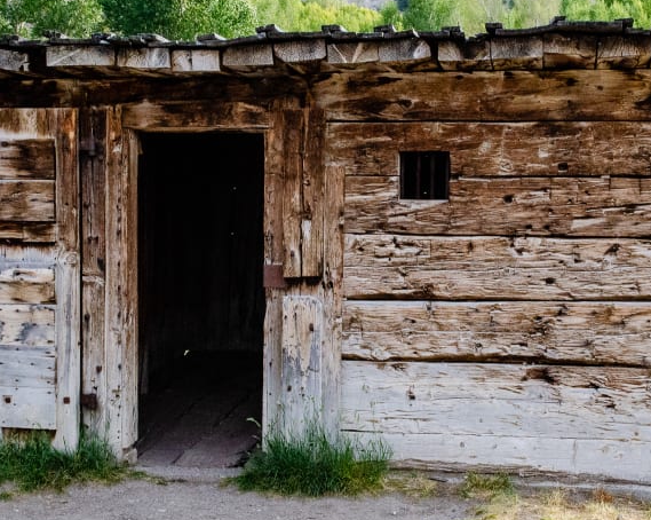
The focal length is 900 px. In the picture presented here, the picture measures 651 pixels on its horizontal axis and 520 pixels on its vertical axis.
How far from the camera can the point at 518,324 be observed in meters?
5.64

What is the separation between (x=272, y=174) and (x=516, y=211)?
5.13ft

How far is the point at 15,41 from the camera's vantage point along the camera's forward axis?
549cm

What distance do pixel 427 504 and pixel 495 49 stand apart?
107 inches

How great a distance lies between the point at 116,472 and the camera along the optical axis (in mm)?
5947

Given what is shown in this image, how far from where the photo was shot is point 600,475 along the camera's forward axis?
5.62 m

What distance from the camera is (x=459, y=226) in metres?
5.66

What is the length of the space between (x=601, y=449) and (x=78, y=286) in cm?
353

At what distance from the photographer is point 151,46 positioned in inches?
212

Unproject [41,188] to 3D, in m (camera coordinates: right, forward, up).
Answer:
(-1.87, 5.98, 0.47)

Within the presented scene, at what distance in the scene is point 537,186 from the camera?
5.59 metres

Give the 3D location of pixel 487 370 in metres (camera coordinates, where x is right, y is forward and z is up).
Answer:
(1.03, 5.69, -0.70)

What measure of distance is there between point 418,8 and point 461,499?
44.8m

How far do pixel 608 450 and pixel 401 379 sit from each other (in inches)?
53.7

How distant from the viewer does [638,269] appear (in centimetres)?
552

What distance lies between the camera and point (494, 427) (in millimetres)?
5701

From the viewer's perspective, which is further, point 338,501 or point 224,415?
point 224,415

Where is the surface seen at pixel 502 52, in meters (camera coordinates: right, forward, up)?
(1.02, 5.16, 1.20)

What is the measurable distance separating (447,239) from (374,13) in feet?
181
